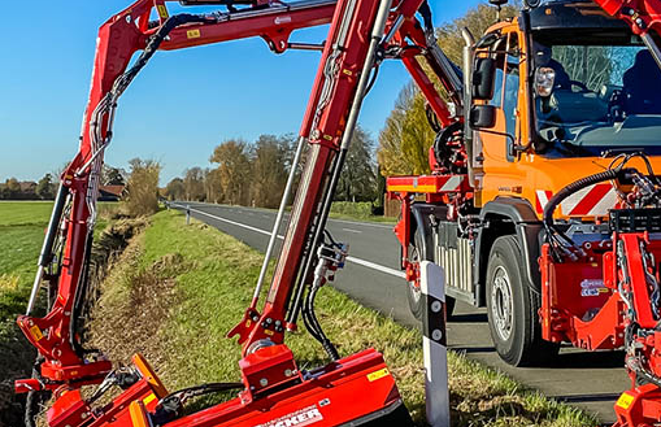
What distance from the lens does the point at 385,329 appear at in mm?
9032

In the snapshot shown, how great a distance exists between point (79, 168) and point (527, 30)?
374 centimetres

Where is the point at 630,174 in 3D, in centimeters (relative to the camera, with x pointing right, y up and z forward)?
(198, 26, 603)

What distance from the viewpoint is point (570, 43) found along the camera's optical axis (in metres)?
7.62

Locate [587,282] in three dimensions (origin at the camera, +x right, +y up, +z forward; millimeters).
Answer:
(1803, -481, 6433)

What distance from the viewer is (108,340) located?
1368cm

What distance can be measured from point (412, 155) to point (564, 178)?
28609mm

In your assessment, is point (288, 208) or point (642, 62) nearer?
point (288, 208)

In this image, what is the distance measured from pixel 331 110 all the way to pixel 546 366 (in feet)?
10.9

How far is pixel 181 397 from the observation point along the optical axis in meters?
5.41

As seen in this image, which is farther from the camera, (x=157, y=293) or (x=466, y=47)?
(x=157, y=293)

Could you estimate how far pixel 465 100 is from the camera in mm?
8345

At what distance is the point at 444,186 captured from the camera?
31.0ft

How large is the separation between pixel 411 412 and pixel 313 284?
1090 mm

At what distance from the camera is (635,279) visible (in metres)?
4.83

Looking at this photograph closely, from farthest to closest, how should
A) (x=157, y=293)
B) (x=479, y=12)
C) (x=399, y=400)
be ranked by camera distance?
(x=479, y=12) > (x=157, y=293) > (x=399, y=400)

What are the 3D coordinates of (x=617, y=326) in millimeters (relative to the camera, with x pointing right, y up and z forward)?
(1713, -673, 5465)

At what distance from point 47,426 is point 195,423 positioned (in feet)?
4.61

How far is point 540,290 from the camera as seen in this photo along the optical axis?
687 cm

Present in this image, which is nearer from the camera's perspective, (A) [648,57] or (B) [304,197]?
(B) [304,197]

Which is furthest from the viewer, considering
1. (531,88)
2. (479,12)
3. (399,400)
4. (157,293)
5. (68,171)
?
(479,12)

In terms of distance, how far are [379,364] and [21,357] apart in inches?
321
